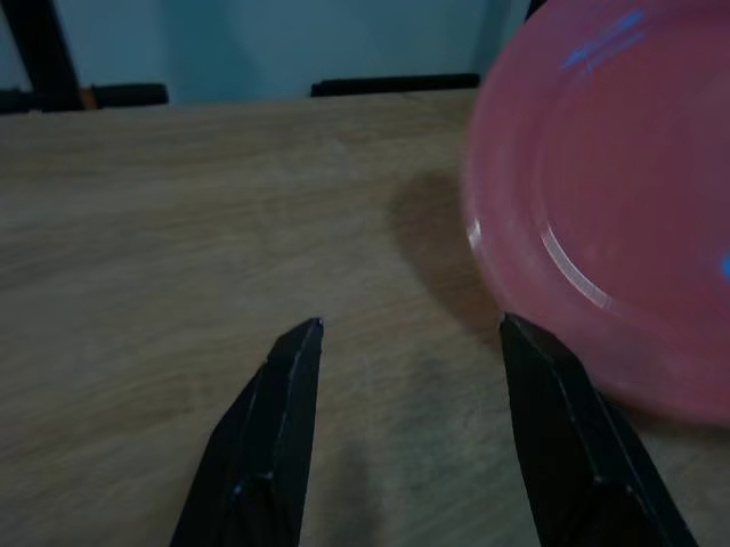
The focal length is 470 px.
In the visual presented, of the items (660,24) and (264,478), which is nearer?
(264,478)

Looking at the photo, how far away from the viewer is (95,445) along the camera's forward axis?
15.9 centimetres

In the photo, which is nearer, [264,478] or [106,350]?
[264,478]

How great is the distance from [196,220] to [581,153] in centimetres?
20.0

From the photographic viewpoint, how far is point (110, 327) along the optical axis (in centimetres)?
19.7

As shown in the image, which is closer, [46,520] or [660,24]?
[46,520]

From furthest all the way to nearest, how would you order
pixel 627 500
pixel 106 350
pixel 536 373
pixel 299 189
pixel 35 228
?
pixel 299 189
pixel 35 228
pixel 106 350
pixel 536 373
pixel 627 500

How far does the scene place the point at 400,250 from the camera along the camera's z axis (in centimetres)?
25.7

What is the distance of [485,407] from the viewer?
0.181 m

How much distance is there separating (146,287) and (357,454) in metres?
0.127

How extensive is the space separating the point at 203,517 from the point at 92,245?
21.8 centimetres

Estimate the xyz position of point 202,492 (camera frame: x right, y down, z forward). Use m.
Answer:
(-0.023, 0.030, 0.064)

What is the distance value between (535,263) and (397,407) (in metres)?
0.089

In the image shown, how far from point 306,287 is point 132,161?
0.171 metres

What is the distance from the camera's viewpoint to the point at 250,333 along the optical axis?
0.200 meters

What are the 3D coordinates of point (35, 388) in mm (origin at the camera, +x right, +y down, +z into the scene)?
(-123, 43, 172)

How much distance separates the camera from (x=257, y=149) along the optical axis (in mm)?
336

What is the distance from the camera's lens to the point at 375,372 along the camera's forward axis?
0.188 metres

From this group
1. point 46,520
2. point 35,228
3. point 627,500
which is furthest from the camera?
point 35,228

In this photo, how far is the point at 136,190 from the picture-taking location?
11.03 inches

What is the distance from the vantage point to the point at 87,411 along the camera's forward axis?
0.167 m

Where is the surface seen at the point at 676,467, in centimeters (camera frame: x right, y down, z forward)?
(11.0, 7.0, 16.6)

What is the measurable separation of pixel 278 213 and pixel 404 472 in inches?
6.58
